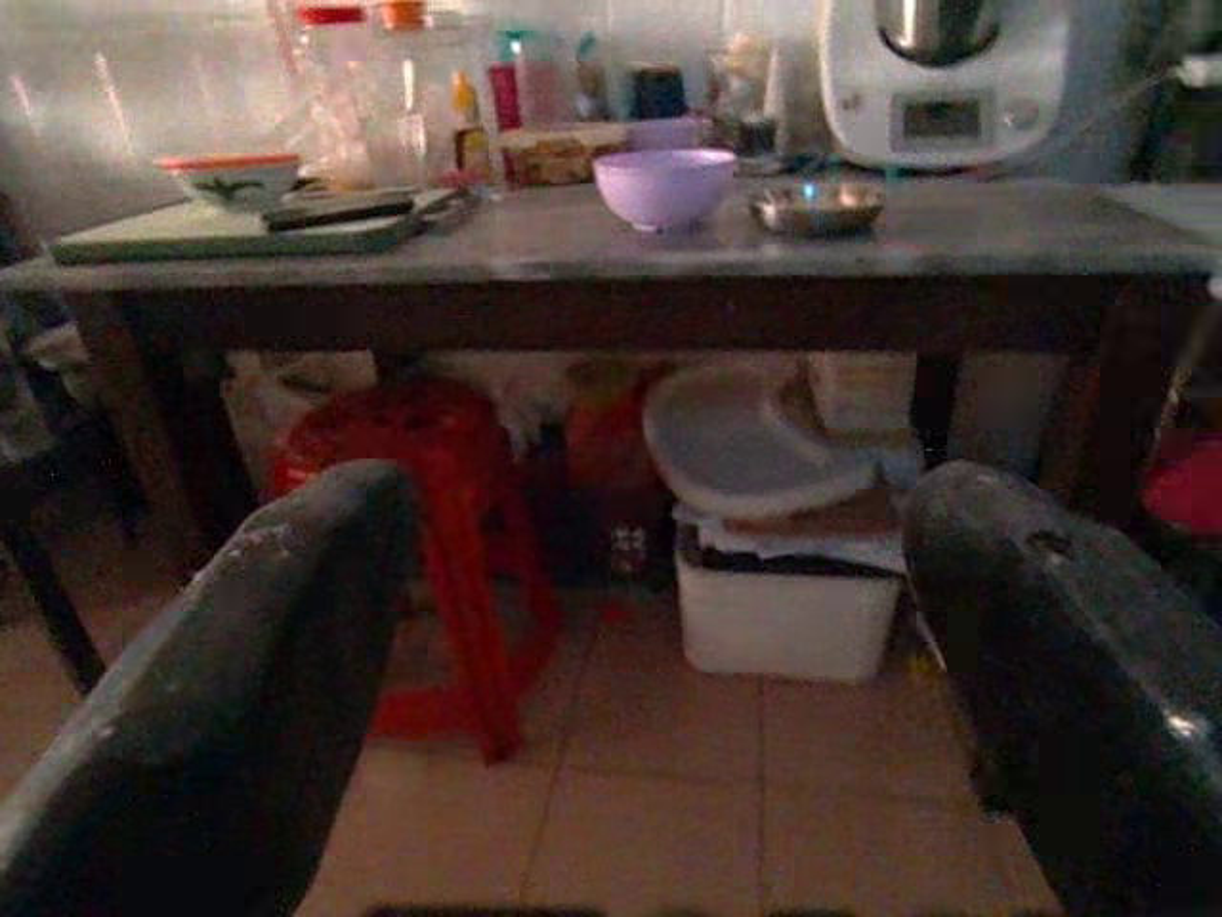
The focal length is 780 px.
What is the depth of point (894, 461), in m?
1.113
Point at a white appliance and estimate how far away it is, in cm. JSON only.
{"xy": [948, 77], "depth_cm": 92.8}
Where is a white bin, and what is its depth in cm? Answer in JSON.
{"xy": [785, 583], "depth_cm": 106.2}
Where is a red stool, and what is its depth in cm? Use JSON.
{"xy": [449, 495], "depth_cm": 91.6}
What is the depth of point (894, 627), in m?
1.144
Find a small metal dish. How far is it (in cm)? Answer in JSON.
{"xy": [816, 203], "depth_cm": 72.0}
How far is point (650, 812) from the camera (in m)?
0.979
